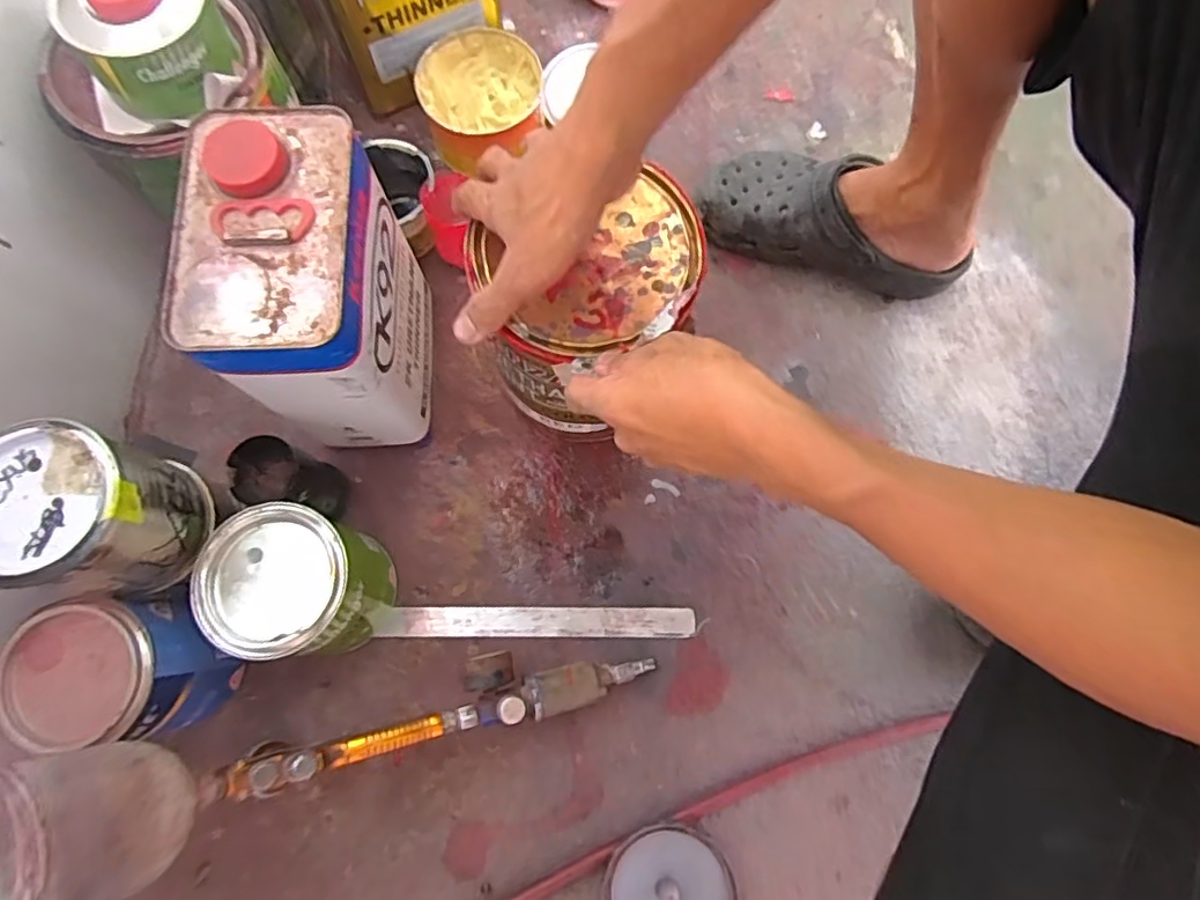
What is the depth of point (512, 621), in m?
0.589
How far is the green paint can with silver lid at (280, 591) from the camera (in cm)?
53.7
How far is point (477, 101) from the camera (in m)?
0.646
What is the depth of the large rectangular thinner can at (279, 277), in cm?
50.7
